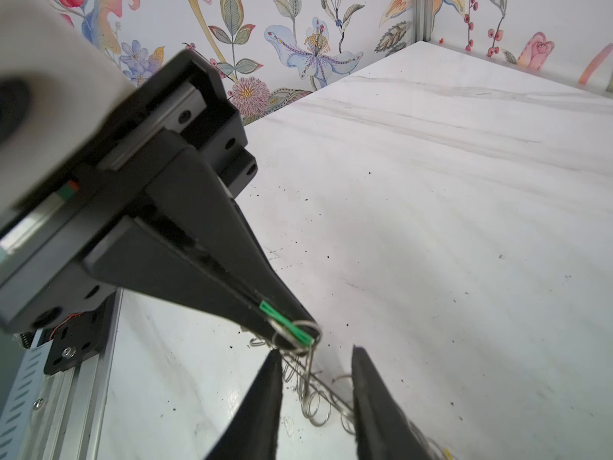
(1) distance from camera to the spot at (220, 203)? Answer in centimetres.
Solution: ~9.2 cm.
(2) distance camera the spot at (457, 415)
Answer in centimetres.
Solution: ~19.4 cm.
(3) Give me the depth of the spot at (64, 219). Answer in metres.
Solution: ~0.082 m.
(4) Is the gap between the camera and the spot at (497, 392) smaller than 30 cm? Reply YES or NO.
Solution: YES.
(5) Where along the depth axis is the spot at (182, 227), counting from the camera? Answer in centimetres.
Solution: ~8.9 cm.
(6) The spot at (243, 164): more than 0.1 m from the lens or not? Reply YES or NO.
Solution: YES.
